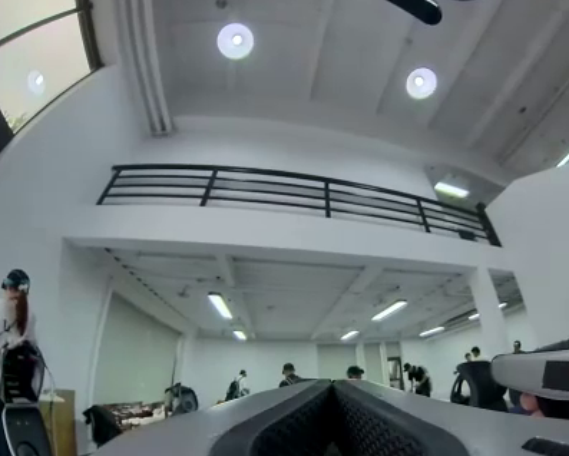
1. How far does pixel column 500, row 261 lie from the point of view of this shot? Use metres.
2.21 m
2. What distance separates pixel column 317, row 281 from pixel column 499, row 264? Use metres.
2.83 m
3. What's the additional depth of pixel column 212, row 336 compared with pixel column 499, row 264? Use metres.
3.57 m
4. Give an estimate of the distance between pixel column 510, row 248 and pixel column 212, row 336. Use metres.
7.26 m
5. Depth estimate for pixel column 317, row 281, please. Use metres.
3.16 m
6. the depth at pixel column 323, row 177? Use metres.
2.95 m
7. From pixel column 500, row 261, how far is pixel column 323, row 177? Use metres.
2.96 m
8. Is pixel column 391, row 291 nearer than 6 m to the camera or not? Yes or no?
yes
